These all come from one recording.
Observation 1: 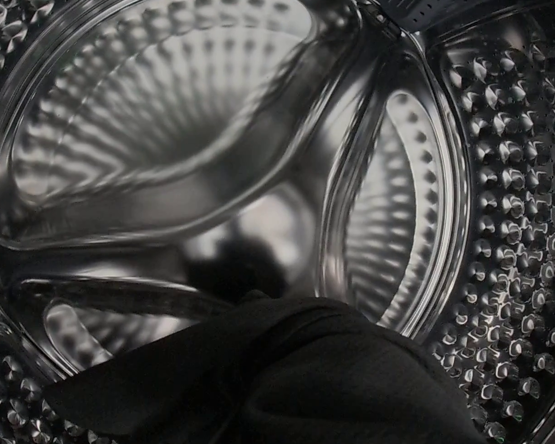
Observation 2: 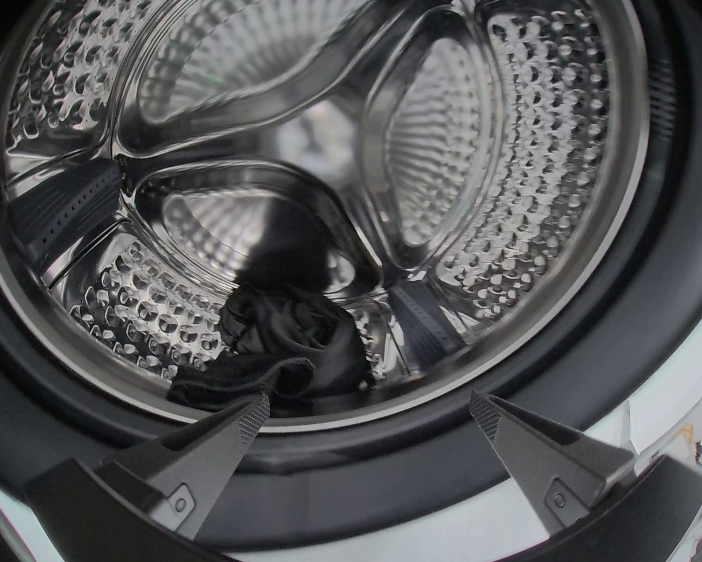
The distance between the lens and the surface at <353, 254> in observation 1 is 19.9 centimeters.
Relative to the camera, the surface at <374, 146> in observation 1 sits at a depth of 19.7 centimeters.
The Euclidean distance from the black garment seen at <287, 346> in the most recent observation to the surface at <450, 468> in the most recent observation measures 16.2 centimeters.
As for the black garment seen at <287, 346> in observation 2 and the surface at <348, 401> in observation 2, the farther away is the black garment seen at <287, 346> in observation 2.
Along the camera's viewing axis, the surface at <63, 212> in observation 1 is 14.9 centimeters out.
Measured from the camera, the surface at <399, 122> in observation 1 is 20.6 centimeters away.
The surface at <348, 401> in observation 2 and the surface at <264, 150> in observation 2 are 25.3 centimeters apart.
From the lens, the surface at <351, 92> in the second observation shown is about 17.8 centimeters away.
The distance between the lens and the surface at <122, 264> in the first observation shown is 15.7 centimeters.
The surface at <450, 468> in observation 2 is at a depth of 9.6 centimeters.
